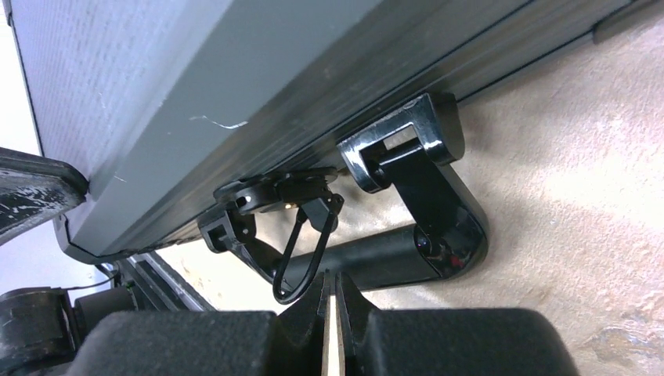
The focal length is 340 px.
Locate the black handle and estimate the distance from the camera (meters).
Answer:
(391, 254), 0.135 meters

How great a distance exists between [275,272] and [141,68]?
13.0 centimetres

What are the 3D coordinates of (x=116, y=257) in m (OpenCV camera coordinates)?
(-0.131, 0.039, 0.200)

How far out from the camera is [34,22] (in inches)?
6.71

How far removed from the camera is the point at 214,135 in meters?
0.08

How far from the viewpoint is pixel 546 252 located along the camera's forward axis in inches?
4.59

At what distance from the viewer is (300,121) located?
0.08 meters

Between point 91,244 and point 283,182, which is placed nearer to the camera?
point 283,182

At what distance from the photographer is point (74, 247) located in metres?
0.18

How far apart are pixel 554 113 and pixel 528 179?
0.075 ft

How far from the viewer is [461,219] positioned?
0.11 meters

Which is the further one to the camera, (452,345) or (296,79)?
(296,79)

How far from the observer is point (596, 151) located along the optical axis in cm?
10.4

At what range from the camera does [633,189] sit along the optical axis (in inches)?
3.90

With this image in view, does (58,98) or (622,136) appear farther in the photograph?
(58,98)

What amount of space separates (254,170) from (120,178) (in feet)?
0.14

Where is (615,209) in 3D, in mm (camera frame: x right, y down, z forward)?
(85, 5, 103)
